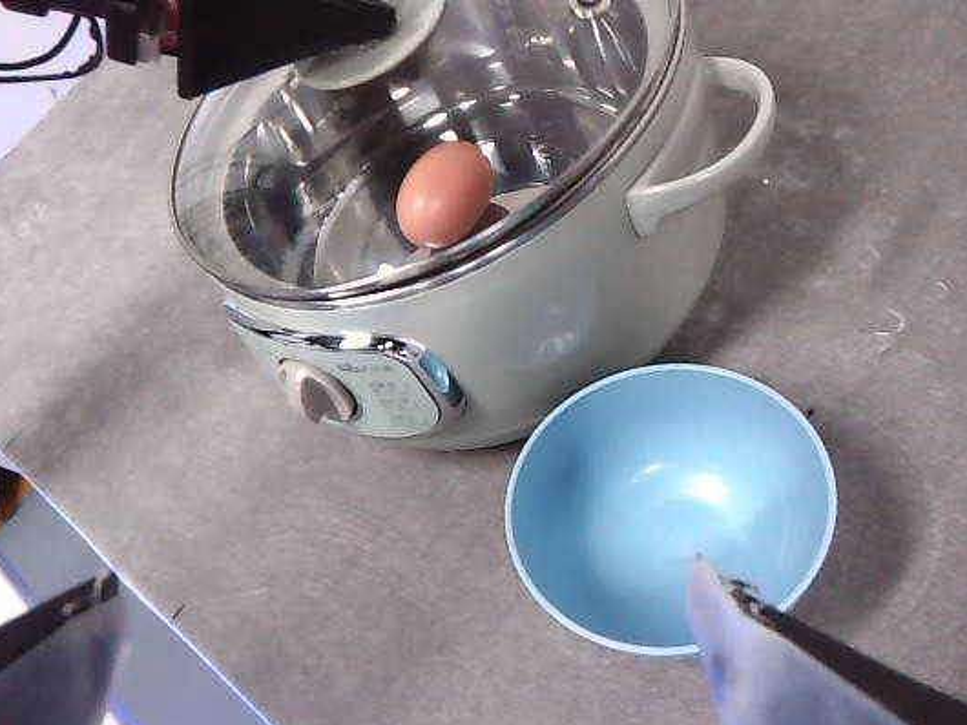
1. Would a leftward sideways sweep of the gripper, in the camera's view, be the direction that could clip the lid?
yes
2. If I crop a thin strip at a time from the left side, which of the lid or the brown egg at pixel (444, 196) stays in the picture longer?
the brown egg
